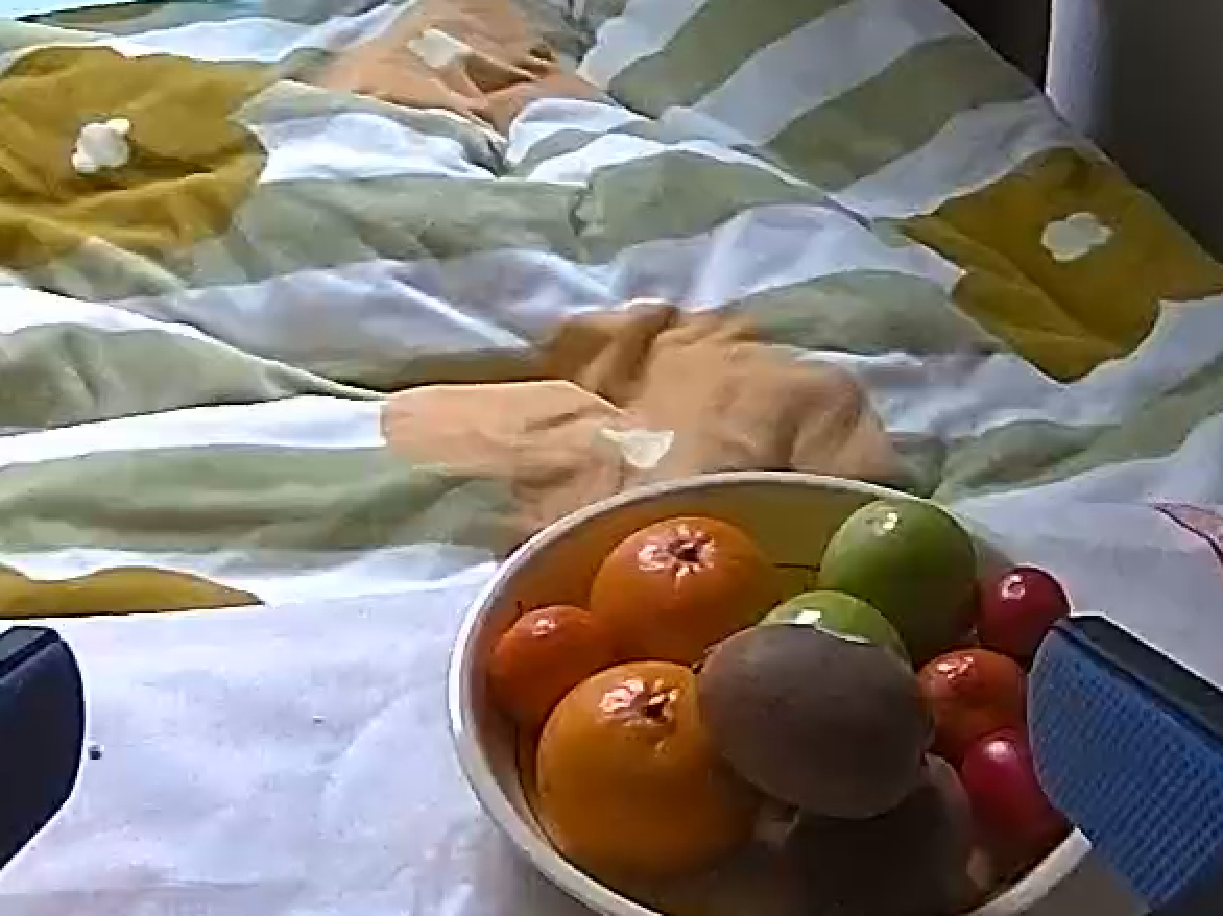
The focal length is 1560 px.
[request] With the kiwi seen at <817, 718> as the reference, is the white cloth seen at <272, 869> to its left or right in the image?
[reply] left
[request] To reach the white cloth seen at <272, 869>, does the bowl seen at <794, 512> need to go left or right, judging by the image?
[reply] left
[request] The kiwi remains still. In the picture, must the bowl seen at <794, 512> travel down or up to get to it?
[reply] down
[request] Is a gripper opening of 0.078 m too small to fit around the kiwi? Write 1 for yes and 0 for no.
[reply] 0
